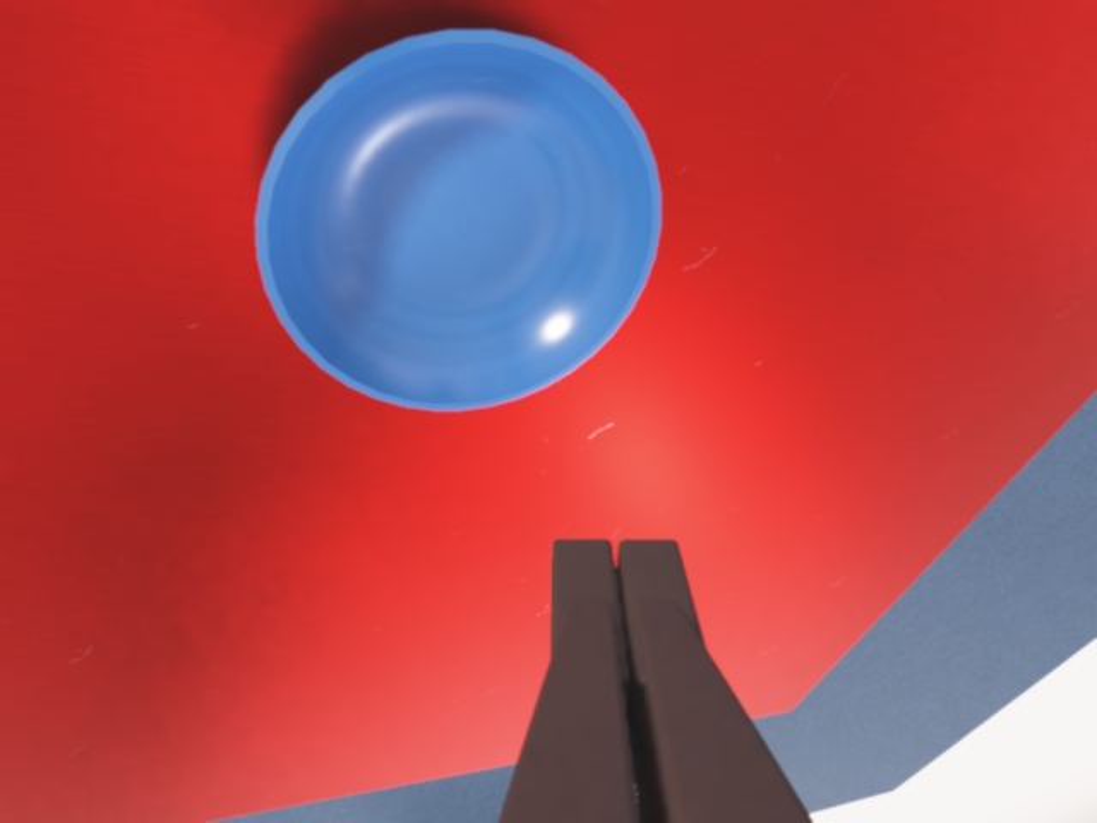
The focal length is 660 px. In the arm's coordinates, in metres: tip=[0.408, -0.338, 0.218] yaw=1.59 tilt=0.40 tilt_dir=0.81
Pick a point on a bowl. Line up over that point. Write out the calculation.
Bowl: at (458, 220)
Going straight down, the gripper lands at: (452, 203)
Error right in the picture ≈ 0.002 m
Error up in the picture ≈ -0.006 m
Picture right, in the arm's axes = (cos(yaw), sin(yaw)) = (cos(1.59), sin(1.59)) = (-0.019, 1.000)
Picture up, in the arm's axes = (-sin(yaw), cos(yaw)) = (-1.000, -0.019)
Move = error right · picture right + error up · picture up = 0.002 · (-0.019, 1.000) + (-0.006) · (-1.000, -0.019) = (0.006, 0.002) m
Goal = tip + move = (0.408, -0.338) + (0.006, 0.002) = (0.414, -0.336) m
Length of the move = √(0.006² + 0.002²) = 0.006 m
Already lined up (within 0.02 m)? 0.006 < 0.02, so yes
